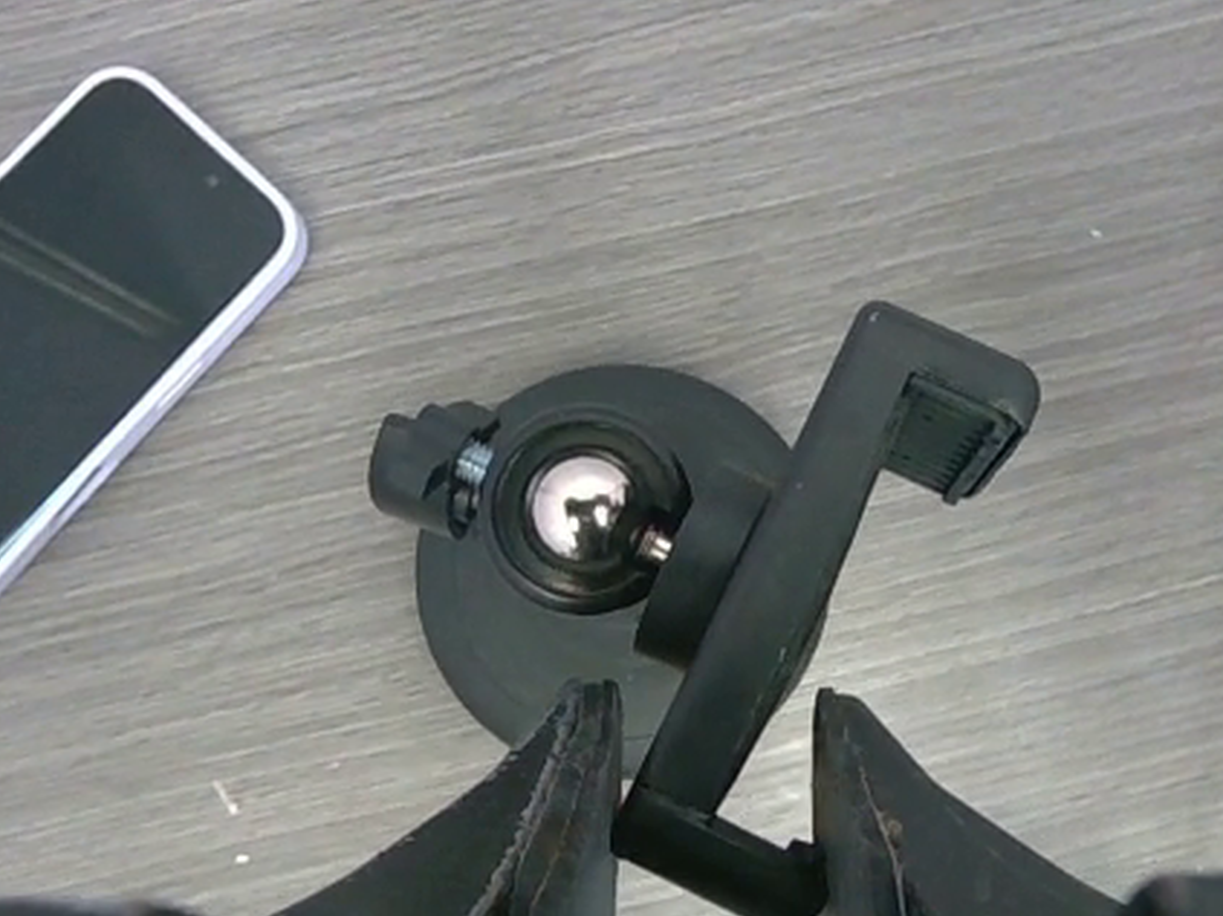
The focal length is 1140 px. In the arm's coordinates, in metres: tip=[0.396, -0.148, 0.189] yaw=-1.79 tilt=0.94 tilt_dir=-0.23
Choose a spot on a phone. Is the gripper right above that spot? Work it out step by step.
Phone: pixel (99, 267)
Going straight down, the gripper lands at: (717, 708)
Gap right in the picture ≈ -0.168 m
Gap up in the picture ≈ 0.109 m
Picture right, in the arm's axes = (cos(yaw), sin(yaw)) = (cos(-1.79), sin(-1.79)) = (-0.217, -0.976)
Picture up, in the arm's axes = (-sin(yaw), cos(yaw)) = (0.976, -0.217)
Move = gap right · picture right + gap up · picture up = -0.168 · (-0.217, -0.976) + 0.109 · (0.976, -0.217) = (0.143, 0.140) m
Goal = tip + move = (0.396, -0.148) + (0.143, 0.140) = (0.539, -0.008) m
Length of the move = √(0.143² + 0.140²) = 0.200 m
Lined up (within 0.02 m)? 0.200 ≥ 0.02, so no
